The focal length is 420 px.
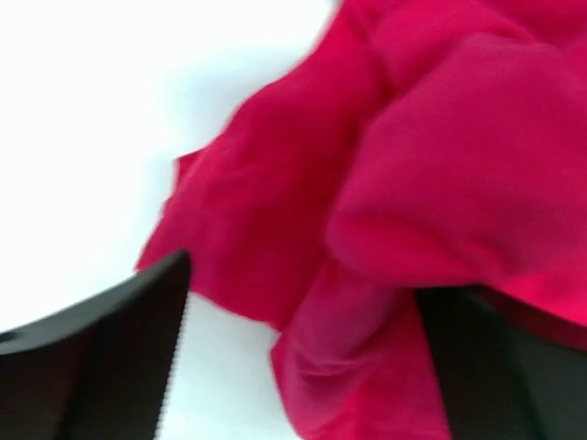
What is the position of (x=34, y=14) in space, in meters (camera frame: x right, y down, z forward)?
(-0.127, -0.101, 0.208)

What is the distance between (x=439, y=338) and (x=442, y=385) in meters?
0.01

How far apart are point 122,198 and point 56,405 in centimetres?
15.2

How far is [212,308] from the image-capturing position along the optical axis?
0.661 ft

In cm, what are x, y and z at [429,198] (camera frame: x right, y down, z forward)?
(3.4, -0.5, 10.3)

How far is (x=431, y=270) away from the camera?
0.344 feet

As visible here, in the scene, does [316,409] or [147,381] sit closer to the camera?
[147,381]

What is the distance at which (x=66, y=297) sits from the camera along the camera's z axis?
0.22 meters

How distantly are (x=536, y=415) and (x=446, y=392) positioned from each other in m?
0.05

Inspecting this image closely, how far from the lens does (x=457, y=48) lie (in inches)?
5.02

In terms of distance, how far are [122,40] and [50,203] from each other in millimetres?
90

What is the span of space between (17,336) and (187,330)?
131 millimetres

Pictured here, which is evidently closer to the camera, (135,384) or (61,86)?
(135,384)

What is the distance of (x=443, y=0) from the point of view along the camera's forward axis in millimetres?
140

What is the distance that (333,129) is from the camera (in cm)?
15.6

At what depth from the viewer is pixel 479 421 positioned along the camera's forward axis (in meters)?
0.09

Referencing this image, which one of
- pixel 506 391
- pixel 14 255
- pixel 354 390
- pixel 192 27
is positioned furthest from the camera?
pixel 14 255

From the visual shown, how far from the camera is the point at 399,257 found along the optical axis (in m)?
0.11

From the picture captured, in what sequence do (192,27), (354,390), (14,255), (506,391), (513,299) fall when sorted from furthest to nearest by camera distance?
(14,255) > (192,27) > (354,390) > (513,299) > (506,391)

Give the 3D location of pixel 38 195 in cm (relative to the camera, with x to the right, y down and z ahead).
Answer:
(-13.0, -1.3, 21.8)

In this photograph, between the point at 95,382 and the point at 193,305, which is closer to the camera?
the point at 95,382

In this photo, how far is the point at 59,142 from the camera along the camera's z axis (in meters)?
0.21

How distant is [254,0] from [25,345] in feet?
0.54
